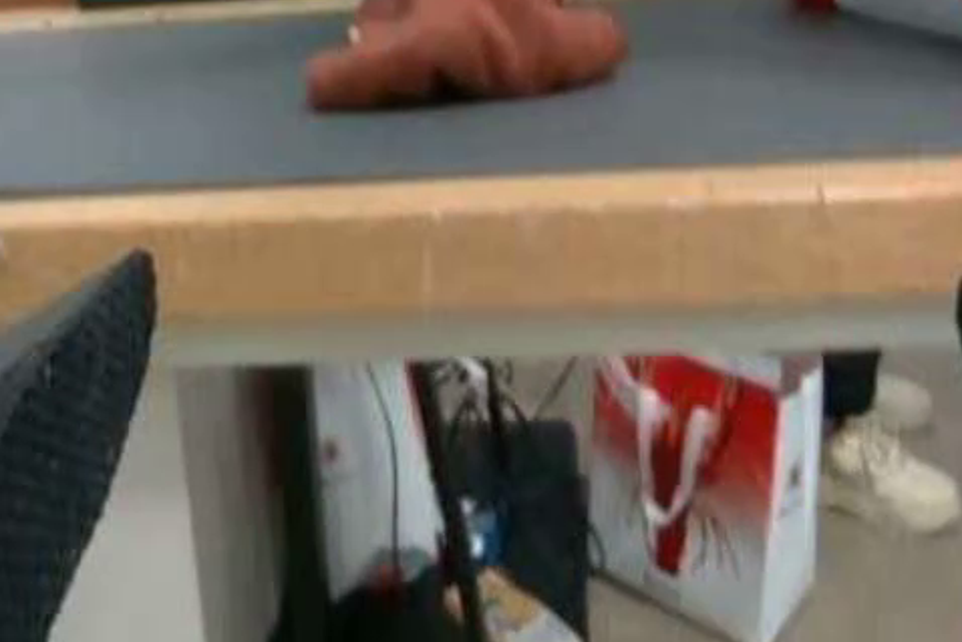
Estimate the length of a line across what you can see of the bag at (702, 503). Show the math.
Real size ≈ 31.8 cm
Edges: (590, 498), (815, 508)
Apparent size = √((815 − 590)² + (508 − 498)²) = 225 px
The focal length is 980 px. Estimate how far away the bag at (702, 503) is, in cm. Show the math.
Depth = focal length × real size / apparent size = 980 × 31.8 / 225 = 138.5 cm
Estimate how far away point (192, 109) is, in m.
0.374
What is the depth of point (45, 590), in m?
0.097
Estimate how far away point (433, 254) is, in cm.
25.8
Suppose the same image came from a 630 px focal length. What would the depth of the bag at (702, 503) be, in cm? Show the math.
Depth = focal length × real size / apparent size = 630 × 31.8 / 225 = 89.0 cm
